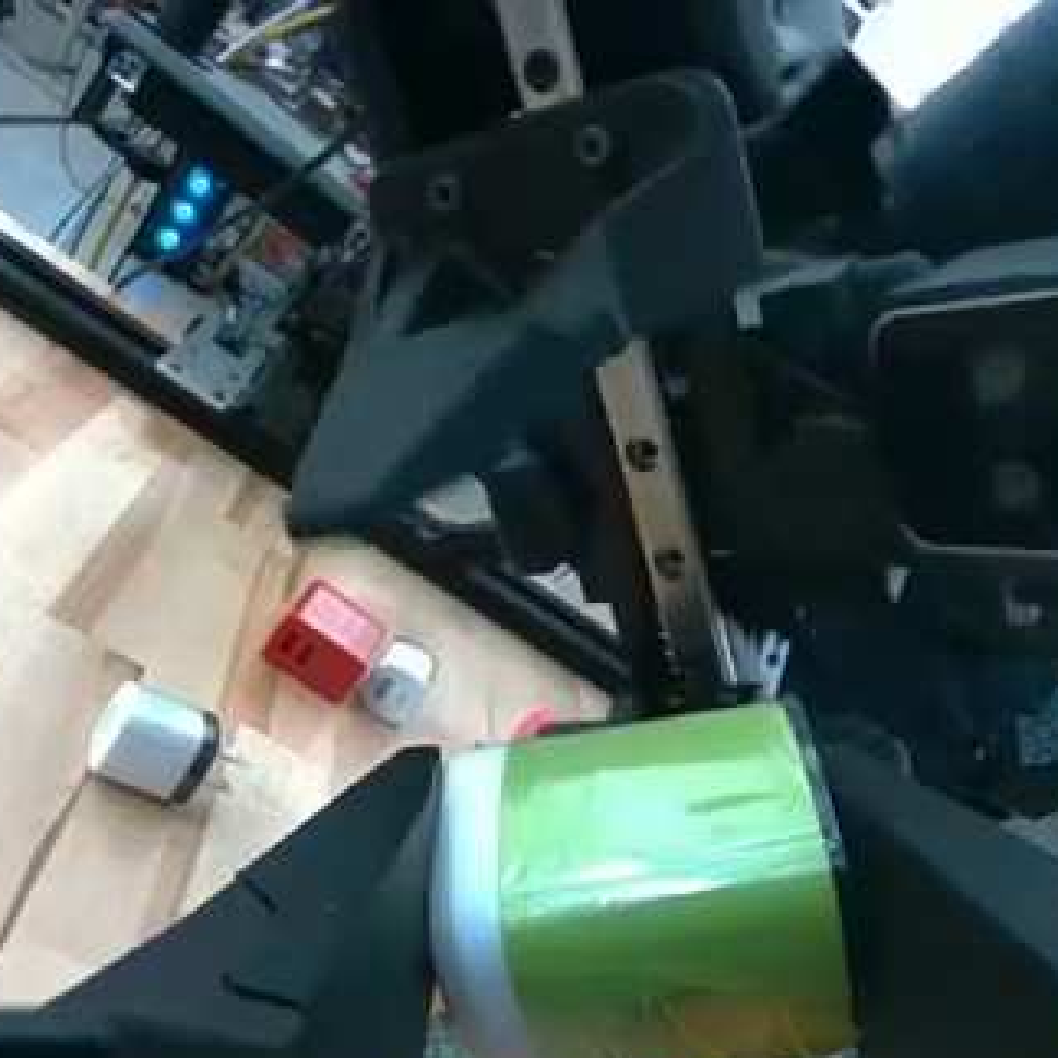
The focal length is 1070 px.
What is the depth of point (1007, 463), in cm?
15.4
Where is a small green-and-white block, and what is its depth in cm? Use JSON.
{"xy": [650, 892], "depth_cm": 8.6}
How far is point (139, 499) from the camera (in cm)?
54.8
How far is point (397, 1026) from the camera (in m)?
0.082
